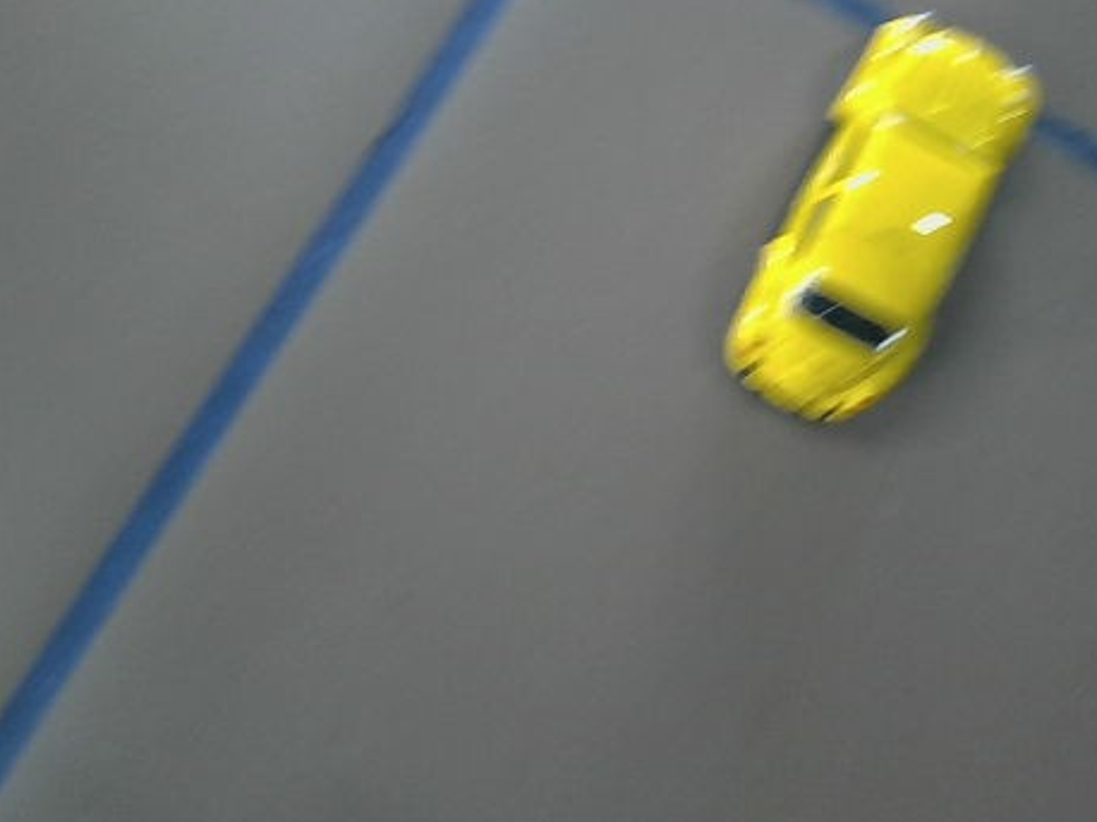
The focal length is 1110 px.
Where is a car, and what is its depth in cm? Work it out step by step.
Location: (935, 111)
Edges: (790, 410), (971, 34)
Span in the image = √((971 − 790)² + (410 − 34)²) = 417 px
Physical span ≈ 12.2 cm
Distance = focal length × physical span / span in the image = 1110 × 12.2 / 417 = 32.5 cm
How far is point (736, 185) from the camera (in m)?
0.326
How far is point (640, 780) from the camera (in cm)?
30.1
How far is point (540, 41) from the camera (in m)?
0.329
